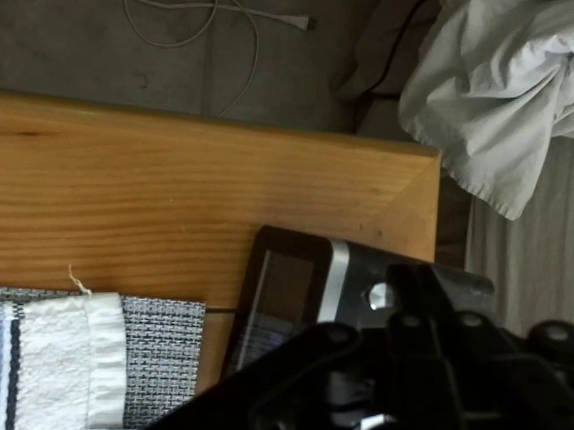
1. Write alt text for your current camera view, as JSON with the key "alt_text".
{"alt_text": "View from above of a wooden table corner with a dark electronic device and a striped cloth on a woven mat, with a white cable on the floor and pale fabric to the right."}
2. Please report the distance between the lens and the spot at pixel [528, 147]. Reply in plain English.
It's about 45.1 cm away.
3. Can you tell me which is farther away, the woven grey placemat near [163, 352] or the silver strip near [334, 279]? Reply in plain English.
Looks like the woven grey placemat.
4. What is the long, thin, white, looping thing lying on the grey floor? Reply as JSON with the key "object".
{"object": "cable with a plug"}
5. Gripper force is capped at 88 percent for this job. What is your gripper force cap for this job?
The gripper force cap is 88 percent.
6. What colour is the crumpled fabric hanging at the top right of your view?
The crumpled fabric is off-white.
